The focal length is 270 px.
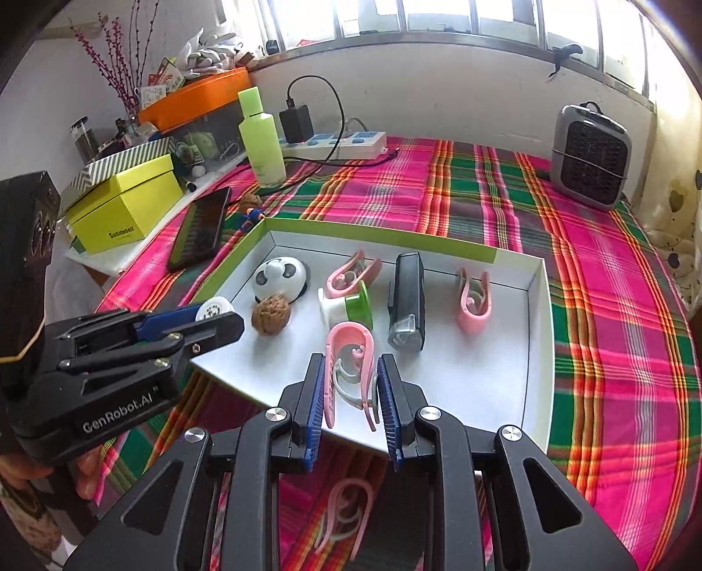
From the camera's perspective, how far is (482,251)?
0.568 ft

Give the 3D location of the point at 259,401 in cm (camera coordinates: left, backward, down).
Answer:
(4.5, -12.5, 5.4)

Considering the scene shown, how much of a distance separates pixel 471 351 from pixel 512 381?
3.5 centimetres

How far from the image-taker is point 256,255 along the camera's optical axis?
239 millimetres

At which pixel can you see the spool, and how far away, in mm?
(359,307), 167 mm

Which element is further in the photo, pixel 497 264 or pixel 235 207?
pixel 235 207

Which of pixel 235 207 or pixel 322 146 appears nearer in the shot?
pixel 235 207

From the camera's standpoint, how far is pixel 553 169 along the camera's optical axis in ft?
0.832

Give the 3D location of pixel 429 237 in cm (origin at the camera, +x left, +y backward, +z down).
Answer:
(-5.8, -18.6, -4.1)

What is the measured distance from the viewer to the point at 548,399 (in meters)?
0.101

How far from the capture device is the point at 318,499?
0.118m

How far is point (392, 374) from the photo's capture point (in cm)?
10.1

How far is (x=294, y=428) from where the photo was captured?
0.074m

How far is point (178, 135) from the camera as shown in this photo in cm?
42.6

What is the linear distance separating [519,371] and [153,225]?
54.3 centimetres

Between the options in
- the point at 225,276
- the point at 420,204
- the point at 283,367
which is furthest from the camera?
the point at 420,204

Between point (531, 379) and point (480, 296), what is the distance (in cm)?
6.6

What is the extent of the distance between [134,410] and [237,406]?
0.318ft
